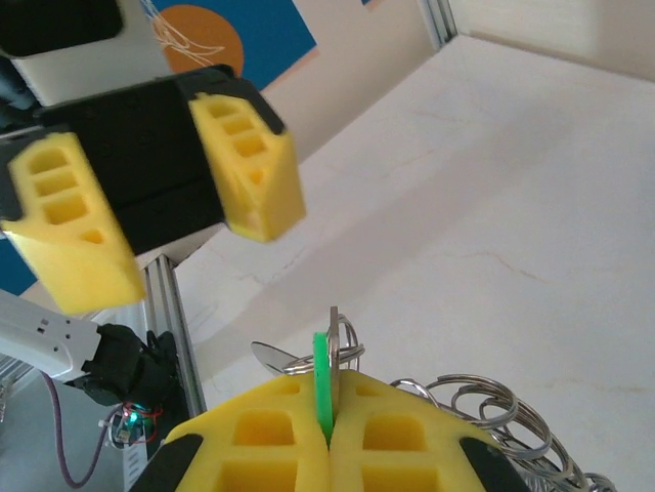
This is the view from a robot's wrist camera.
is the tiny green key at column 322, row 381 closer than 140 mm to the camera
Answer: Yes
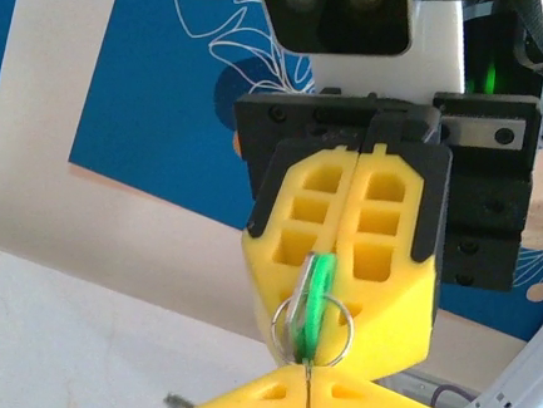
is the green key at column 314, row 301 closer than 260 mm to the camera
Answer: Yes
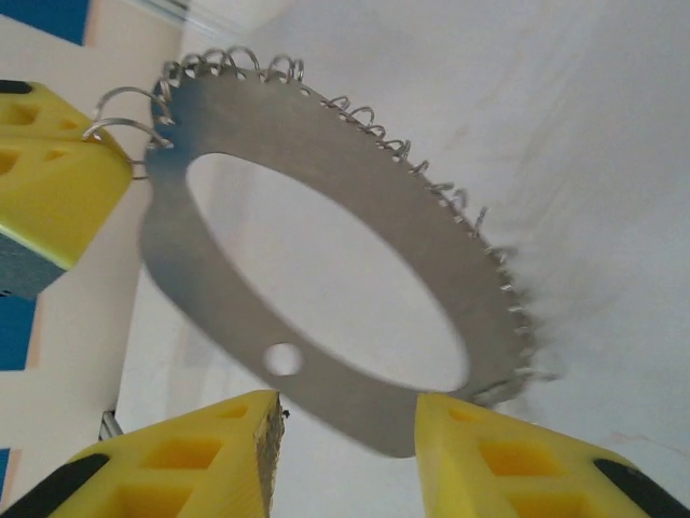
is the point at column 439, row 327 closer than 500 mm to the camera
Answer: Yes
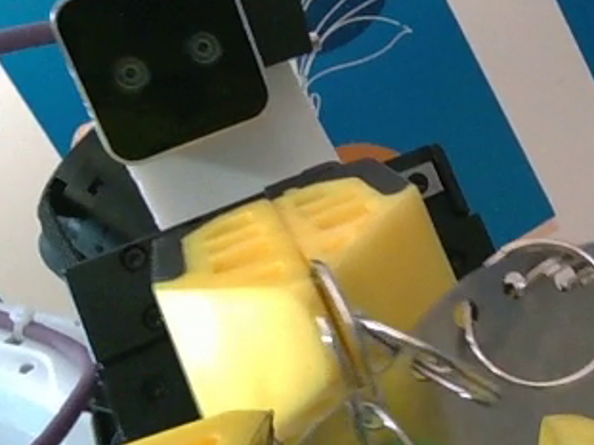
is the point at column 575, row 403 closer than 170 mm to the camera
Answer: Yes
